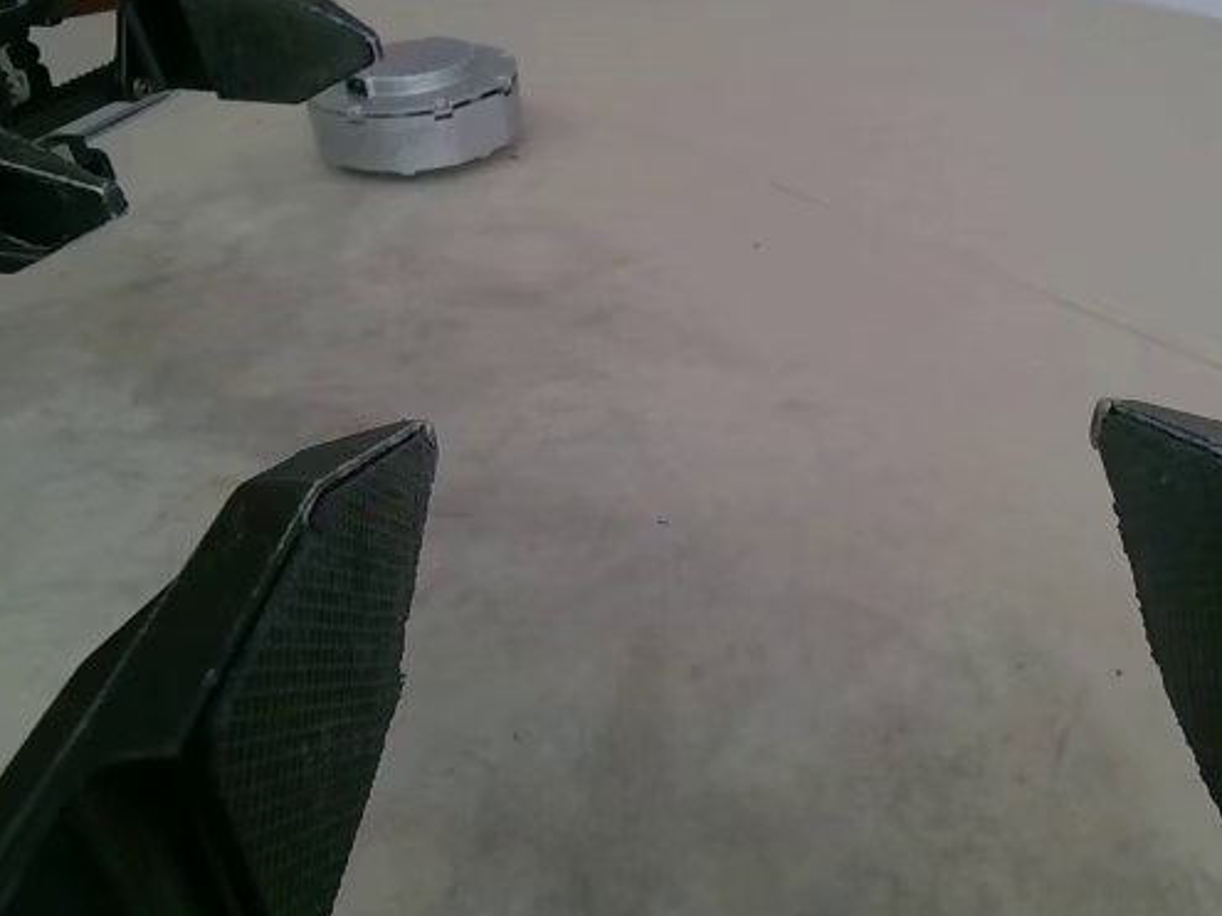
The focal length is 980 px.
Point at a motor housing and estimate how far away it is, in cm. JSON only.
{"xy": [418, 107], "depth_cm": 35.9}
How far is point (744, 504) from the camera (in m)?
0.23
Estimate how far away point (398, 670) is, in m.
0.09
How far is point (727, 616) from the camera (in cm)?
19.8
